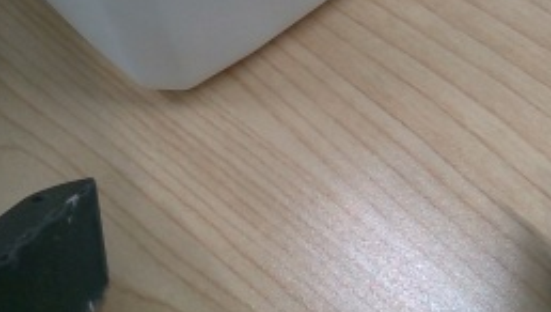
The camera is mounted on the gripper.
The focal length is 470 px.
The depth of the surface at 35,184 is 0.110 m.
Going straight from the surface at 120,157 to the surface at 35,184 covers 0.020 m.
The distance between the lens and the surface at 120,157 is 0.112 m.
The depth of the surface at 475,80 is 0.118 m.
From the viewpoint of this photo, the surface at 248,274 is 0.097 m away.
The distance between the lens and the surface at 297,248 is 0.100 m.
